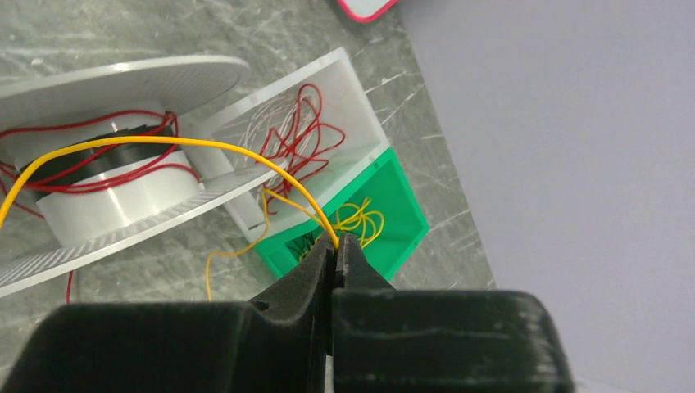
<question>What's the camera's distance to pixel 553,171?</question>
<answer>528 millimetres.</answer>
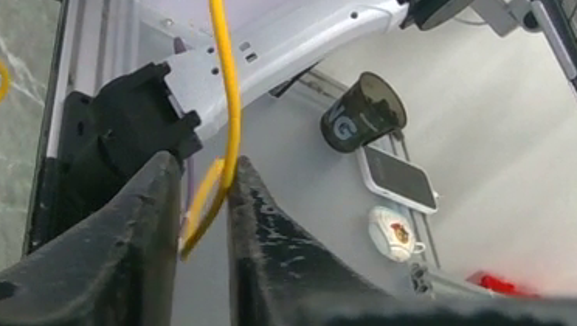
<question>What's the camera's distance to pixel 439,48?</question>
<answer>1293 millimetres.</answer>
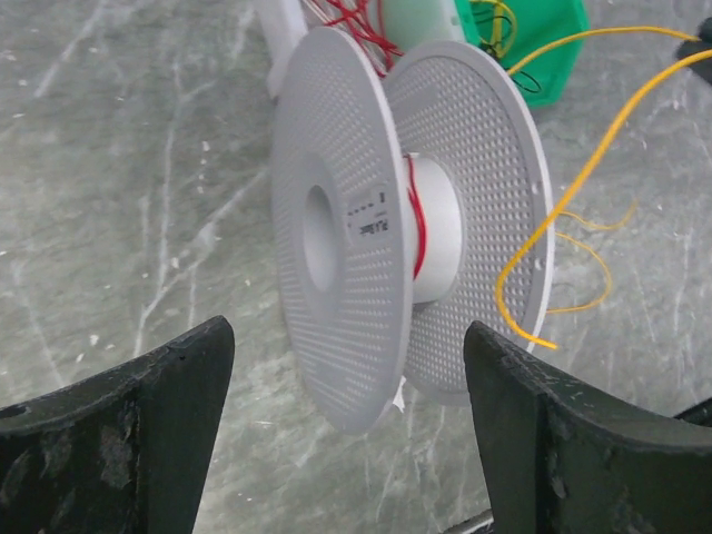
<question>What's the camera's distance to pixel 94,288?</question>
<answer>301 millimetres.</answer>
